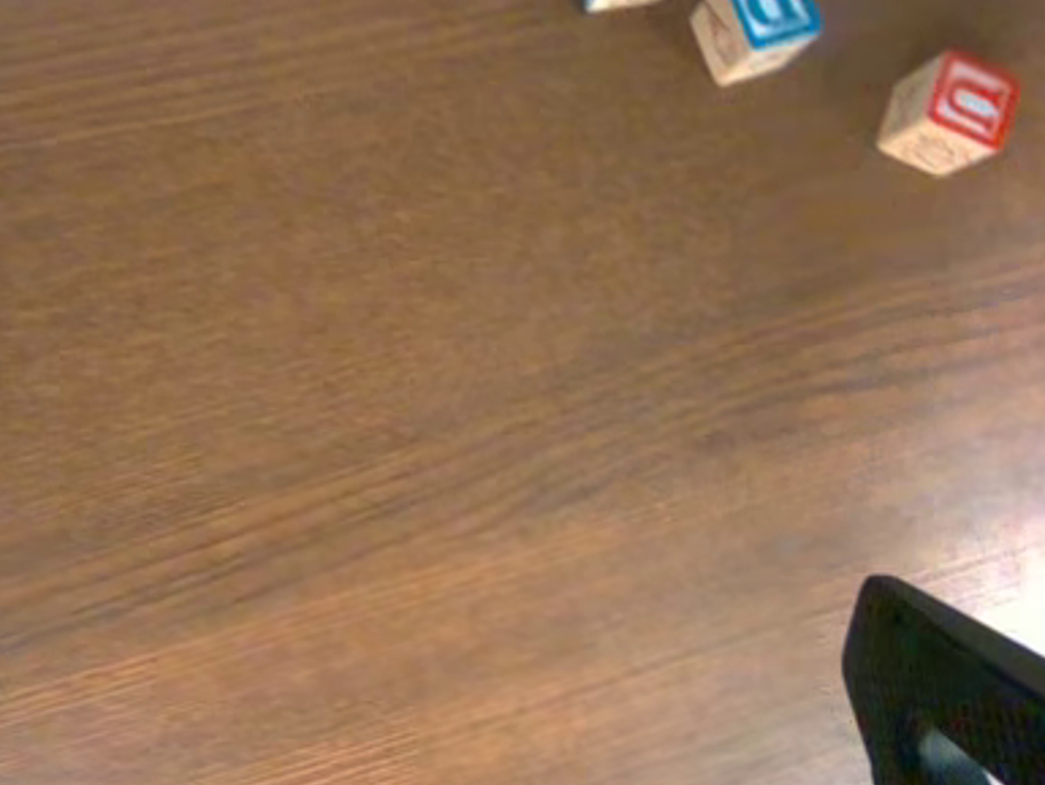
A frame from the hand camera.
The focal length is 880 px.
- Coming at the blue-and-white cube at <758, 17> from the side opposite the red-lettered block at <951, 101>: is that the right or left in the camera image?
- Left.
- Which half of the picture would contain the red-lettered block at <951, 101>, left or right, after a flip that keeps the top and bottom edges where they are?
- Left.
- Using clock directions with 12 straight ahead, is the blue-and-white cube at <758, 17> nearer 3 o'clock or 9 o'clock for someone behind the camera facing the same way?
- 3 o'clock.
